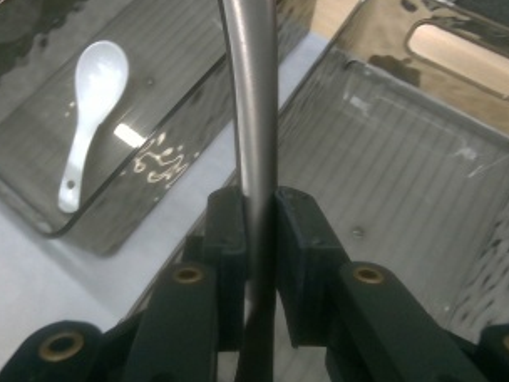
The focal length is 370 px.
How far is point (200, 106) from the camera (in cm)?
22.8
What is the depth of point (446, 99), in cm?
27.8
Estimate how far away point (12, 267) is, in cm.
25.6
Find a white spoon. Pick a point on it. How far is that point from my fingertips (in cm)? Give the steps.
Where the fingertips would meet: at (254, 212), depth ≈ 11.2 cm
White spoon: at (104, 67), depth ≈ 28.1 cm
Forward = object depth - fingertip depth = 28.1 - 11.2 = 16.9 cm
Right of the fingertips ≈ -10.3 cm
Down from the fingertips ≈ -10.2 cm
Distance = sqrt(forward^2 + right^2 + down^2) = sqrt(16.9^2 + (-10.3)^2 + (-10.2)^2) = 22.3 cm
